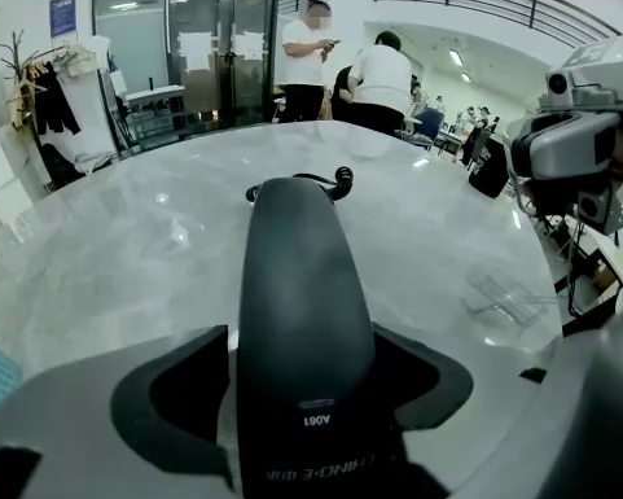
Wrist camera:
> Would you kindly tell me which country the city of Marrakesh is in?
Marrakesh is in Morocco.
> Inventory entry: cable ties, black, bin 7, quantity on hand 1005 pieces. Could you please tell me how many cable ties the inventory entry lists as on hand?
The entry lists 1005 pieces on hand.
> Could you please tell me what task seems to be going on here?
Handling a telephone handset
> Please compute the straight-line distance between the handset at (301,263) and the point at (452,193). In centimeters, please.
about 34.9 centimeters
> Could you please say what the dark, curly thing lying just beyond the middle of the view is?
A coiled cord
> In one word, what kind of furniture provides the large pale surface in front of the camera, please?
Table
